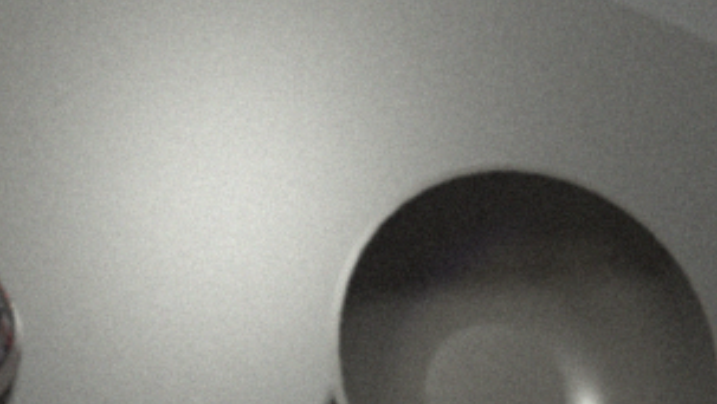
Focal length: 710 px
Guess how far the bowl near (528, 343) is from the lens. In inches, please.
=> It's about 11.0 in away.
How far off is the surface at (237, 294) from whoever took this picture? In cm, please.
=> Close to 27.2 cm.
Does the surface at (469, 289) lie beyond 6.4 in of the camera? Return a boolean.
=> true
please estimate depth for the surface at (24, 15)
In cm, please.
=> The depth is 33.6 cm.
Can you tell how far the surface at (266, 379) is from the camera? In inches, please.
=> The surface at (266, 379) sits about 10.0 in away.
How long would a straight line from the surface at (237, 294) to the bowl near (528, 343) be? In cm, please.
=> Straight line: 11.9 cm.
